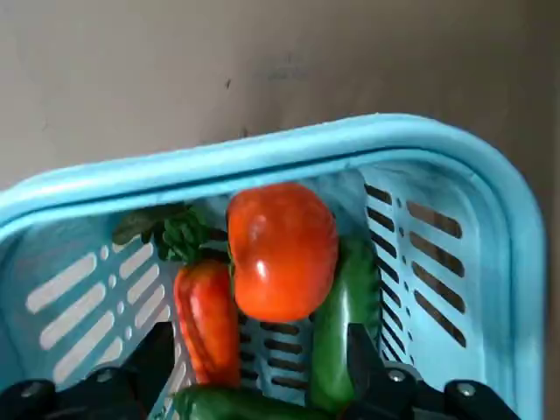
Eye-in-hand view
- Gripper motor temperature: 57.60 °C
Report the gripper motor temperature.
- 57.60 °C
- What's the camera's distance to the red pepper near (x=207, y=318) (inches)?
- The red pepper near (x=207, y=318) lies at roughly 9.1 inches from the camera.
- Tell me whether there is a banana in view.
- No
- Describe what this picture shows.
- A gripper is positioned over a light blue plastic basket holding a tomato, a red pepper, some leafy greens and long green vegetables.
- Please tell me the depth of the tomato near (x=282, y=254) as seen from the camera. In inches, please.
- The tomato near (x=282, y=254) lies at roughly 7.4 inches from the camera.
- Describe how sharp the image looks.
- Slightly soft and grainy
